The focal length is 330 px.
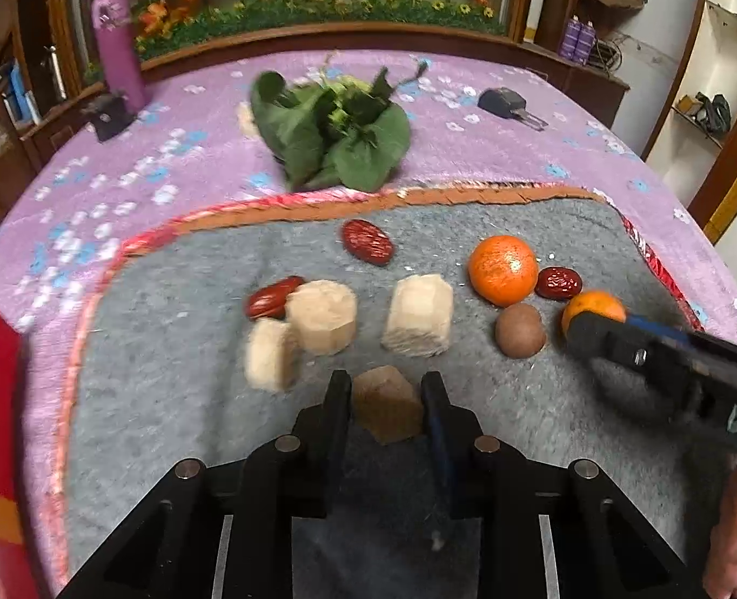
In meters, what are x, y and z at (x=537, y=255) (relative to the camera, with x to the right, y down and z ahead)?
(0.105, -0.027, 0.186)

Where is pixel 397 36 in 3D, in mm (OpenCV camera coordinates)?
(95, -973, 945)

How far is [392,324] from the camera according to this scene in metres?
0.132

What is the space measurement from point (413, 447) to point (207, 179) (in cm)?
24.3

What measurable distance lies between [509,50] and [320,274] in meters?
1.451

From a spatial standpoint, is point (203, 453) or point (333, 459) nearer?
point (333, 459)

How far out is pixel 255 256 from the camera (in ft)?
0.564

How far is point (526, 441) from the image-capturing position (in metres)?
0.122

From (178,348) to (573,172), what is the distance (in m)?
0.353

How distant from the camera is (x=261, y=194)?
0.221 m

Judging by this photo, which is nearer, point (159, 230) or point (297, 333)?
point (297, 333)

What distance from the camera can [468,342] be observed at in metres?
0.151

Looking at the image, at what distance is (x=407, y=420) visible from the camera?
11.0 cm

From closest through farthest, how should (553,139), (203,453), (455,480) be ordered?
(455,480) → (203,453) → (553,139)

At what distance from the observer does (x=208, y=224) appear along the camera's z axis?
0.181 metres

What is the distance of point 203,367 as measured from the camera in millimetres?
137

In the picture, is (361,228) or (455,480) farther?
(361,228)

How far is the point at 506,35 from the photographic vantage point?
38.66 inches

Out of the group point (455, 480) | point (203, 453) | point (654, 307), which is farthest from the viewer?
point (654, 307)

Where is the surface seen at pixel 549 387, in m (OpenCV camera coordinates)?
(0.085, 0.042, 0.137)

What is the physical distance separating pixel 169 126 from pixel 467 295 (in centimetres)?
39.6

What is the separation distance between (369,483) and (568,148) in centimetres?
38.0
